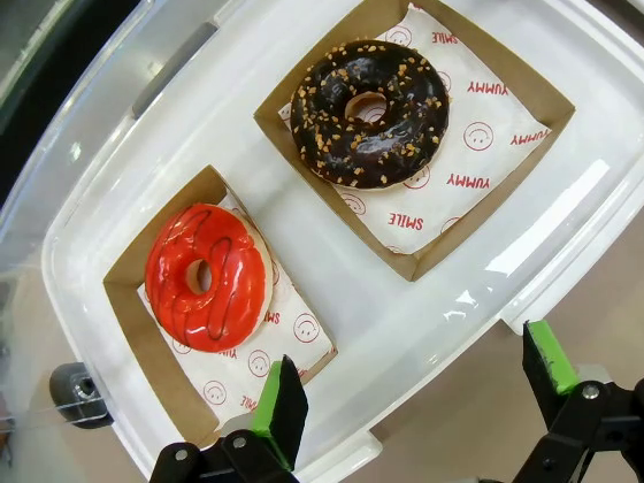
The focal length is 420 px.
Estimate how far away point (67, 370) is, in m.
0.243
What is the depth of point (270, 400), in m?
0.113
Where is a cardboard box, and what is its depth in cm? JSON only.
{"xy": [382, 10], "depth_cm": 24.3}
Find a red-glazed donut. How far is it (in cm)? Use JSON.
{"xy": [211, 321], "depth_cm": 23.3}
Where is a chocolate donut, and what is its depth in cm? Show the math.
Location: (349, 150)
Endpoints: (291, 114), (447, 114)
Span in pixels = 447 - 291 = 156 px
Real span ≈ 8.8 cm
Distance = focal length · real span / span in pixels = 420 · 8.8 / 156 = 23.7 cm
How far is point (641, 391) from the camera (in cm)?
8.5
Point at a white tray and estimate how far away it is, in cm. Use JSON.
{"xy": [399, 330], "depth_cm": 23.7}
